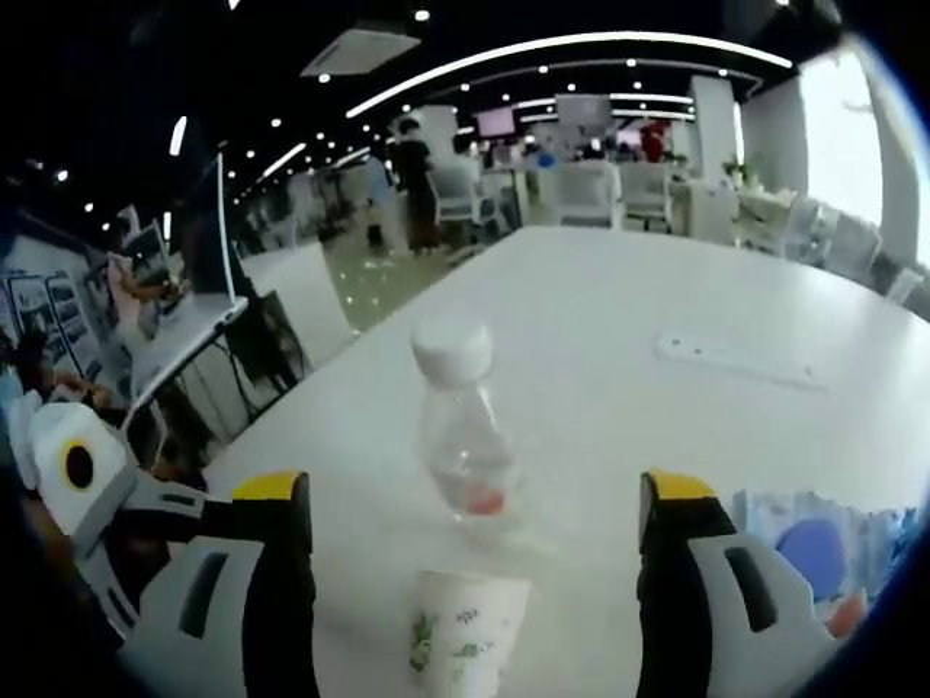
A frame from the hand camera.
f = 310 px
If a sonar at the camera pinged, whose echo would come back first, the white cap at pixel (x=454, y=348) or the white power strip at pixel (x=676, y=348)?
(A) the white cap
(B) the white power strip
(A) the white cap
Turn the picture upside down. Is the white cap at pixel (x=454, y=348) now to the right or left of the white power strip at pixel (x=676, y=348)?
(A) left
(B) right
(B) right
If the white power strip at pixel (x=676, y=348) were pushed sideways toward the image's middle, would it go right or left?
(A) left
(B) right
(A) left
